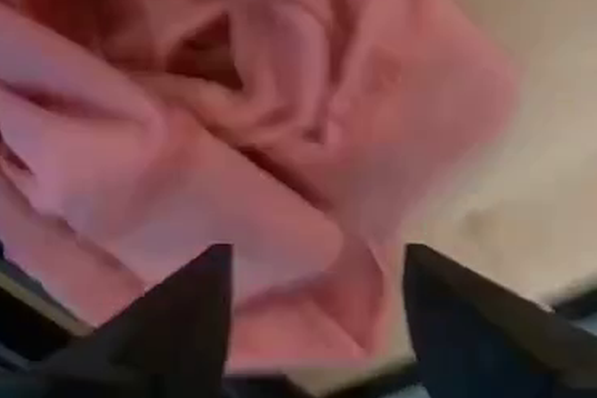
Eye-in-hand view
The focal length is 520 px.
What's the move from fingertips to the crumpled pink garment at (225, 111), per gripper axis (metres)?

left by 0.022, then up by 0.029, then forward by 0.021

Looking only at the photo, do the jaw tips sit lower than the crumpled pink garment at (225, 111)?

yes

